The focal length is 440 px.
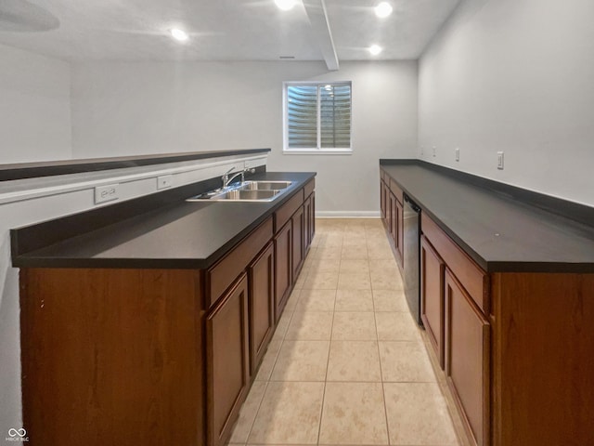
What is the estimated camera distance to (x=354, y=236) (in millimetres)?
5621

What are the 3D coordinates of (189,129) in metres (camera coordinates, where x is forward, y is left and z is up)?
(6.95, 1.71, 1.49)

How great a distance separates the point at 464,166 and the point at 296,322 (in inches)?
83.4

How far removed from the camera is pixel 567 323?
4.10 feet

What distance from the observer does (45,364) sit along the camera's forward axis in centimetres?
134

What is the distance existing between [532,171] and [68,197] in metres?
2.26

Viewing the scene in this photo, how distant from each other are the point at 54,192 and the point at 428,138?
505 centimetres

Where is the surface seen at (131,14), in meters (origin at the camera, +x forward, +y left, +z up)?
(4.48, 1.70, 2.14)

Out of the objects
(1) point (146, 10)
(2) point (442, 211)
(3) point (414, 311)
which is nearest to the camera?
(2) point (442, 211)

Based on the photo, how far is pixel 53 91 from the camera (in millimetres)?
6691

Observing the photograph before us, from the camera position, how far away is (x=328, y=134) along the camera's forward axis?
700 cm

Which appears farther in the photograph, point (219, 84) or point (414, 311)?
point (219, 84)

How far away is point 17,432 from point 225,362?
0.66 meters

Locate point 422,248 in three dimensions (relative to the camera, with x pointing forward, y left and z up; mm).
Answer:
(2500, -722, -146)

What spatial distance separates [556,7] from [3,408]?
2724 millimetres

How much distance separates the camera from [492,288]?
4.28ft

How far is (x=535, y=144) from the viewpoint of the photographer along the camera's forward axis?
2340 millimetres

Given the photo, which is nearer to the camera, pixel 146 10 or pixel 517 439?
pixel 517 439

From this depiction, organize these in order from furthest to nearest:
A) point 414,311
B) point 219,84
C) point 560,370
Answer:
point 219,84 > point 414,311 > point 560,370

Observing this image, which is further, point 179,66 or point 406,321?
point 179,66

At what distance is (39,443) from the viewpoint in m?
1.37

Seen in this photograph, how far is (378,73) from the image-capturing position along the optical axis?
21.7 ft

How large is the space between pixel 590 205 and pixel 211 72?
6.06 m
